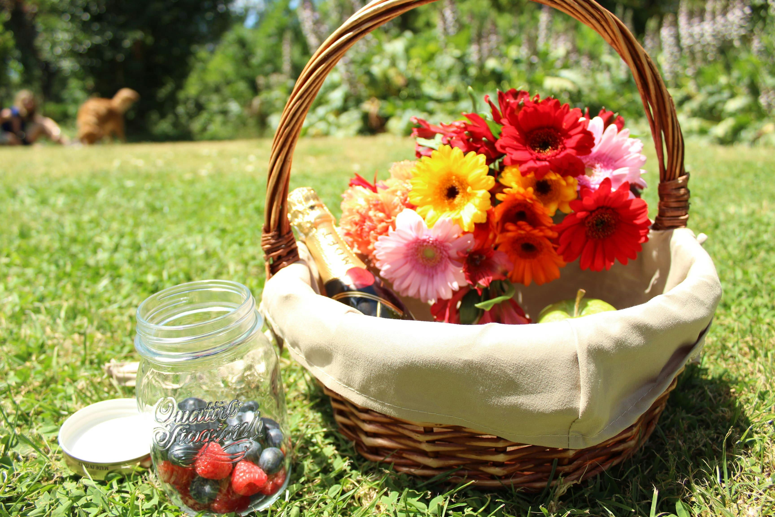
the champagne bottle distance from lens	64.9 cm.
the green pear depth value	60.6 cm.
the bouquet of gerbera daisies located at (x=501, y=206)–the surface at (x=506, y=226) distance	1.9 cm.
